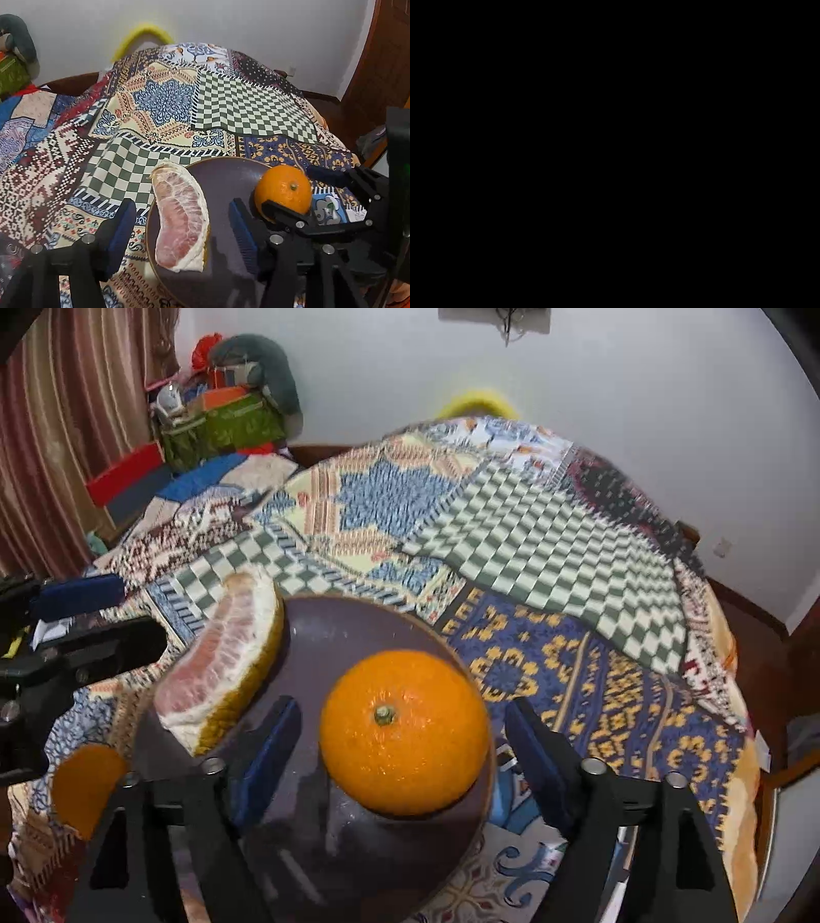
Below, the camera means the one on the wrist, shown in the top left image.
the pomelo wedge at <180, 217> est. width = 0.048 m
sensor-to-pomelo wedge at <180, 217> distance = 0.173 m
